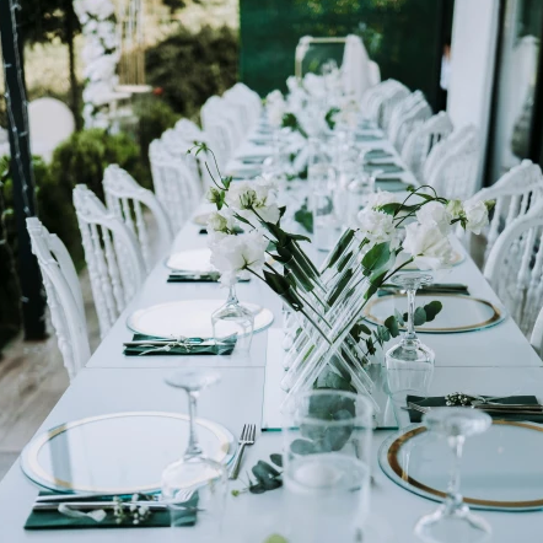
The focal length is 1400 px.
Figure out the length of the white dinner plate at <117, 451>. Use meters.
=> About 0.27 m.
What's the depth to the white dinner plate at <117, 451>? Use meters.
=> About 1.79 m.
